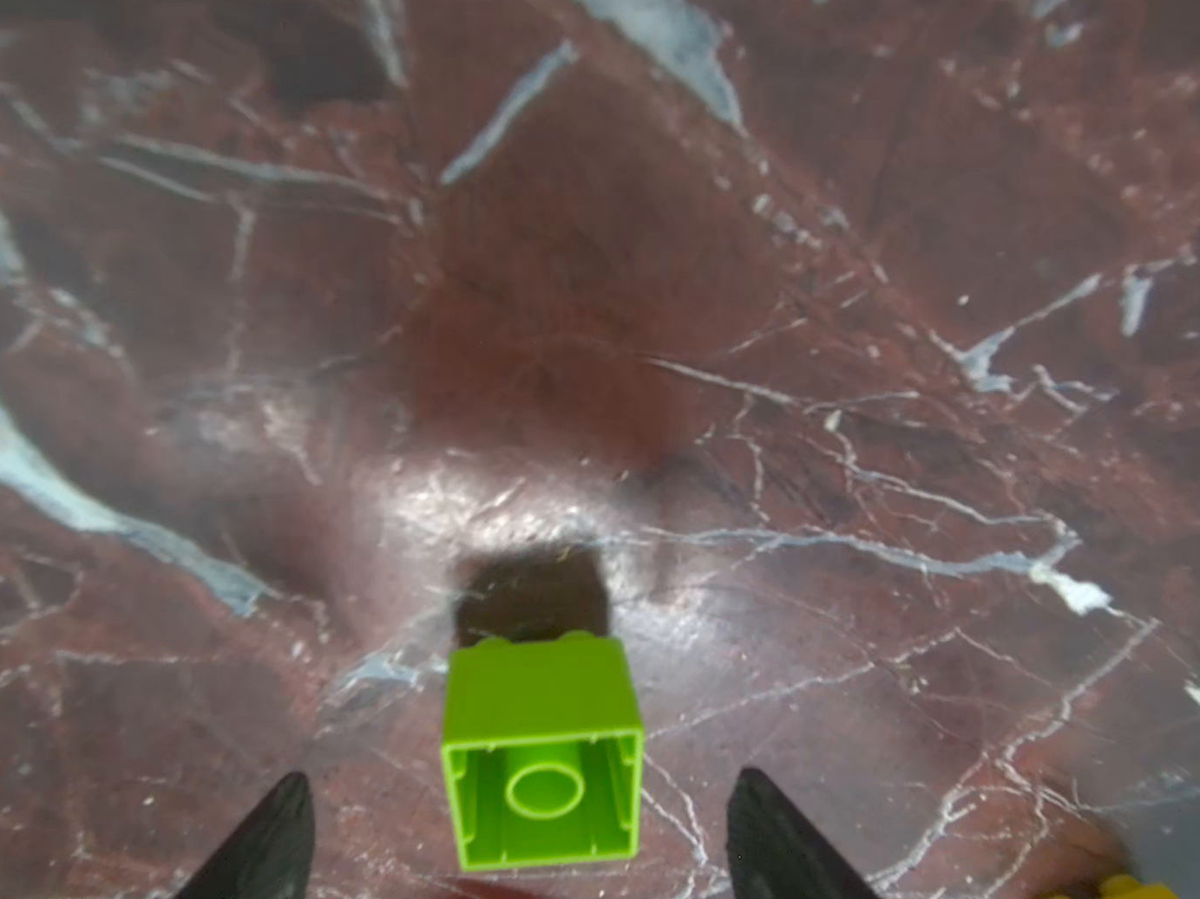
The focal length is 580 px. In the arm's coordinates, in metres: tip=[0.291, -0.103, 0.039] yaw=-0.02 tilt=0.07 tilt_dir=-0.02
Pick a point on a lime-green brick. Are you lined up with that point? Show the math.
Lime-green brick: at (542, 728)
Where the gripper would land: (521, 779)
Gap right in the picture ≈ 0.004 m
Gap up in the picture ≈ 0.012 m
Picture right, in the arm's axes = (cos(yaw), sin(yaw)) = (cos(-0.02), sin(-0.02)) = (1.000, -0.020)
Picture up, in the arm's axes = (-sin(yaw), cos(yaw)) = (0.020, 1.000)
Move = gap right · picture right + gap up · picture up = 0.004 · (1.000, -0.020) + 0.012 · (0.020, 1.000) = (0.004, 0.012) m
Goal = tip + move = (0.291, -0.103) + (0.004, 0.012) = (0.295, -0.091) m
Length of the move = √(0.004² + 0.012²) = 0.013 m
Lined up (within 0.02 m)? 0.013 < 0.02, so yes
